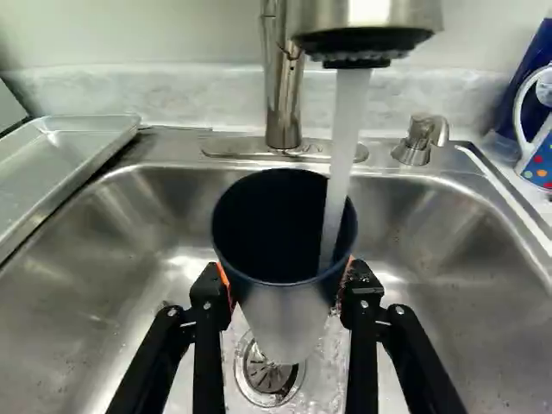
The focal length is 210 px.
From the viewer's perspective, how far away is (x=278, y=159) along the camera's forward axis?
0.303 metres

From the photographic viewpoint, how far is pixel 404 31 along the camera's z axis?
0.188ft

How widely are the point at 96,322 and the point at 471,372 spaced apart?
510mm

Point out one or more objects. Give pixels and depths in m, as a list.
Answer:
- cup (268,224): 0.168 m
- faucet (283,103): 0.246 m
- sink (473,285): 0.260 m

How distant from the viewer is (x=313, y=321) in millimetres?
123

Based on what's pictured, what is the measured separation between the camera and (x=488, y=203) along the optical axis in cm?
25.0

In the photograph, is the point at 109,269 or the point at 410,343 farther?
the point at 109,269

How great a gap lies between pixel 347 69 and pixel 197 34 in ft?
1.189

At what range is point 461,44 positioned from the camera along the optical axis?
0.952 feet

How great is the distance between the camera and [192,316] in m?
0.120

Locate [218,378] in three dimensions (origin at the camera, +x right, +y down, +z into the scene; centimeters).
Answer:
(-2.8, 7.0, 8.7)

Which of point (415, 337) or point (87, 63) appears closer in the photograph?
point (415, 337)

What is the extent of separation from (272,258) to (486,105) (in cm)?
42.2

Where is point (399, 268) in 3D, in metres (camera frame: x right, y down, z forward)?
(0.211, 0.097, 0.374)

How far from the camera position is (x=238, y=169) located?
0.997 feet

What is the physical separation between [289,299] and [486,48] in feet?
1.487

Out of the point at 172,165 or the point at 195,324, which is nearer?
the point at 195,324

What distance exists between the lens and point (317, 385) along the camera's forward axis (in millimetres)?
302
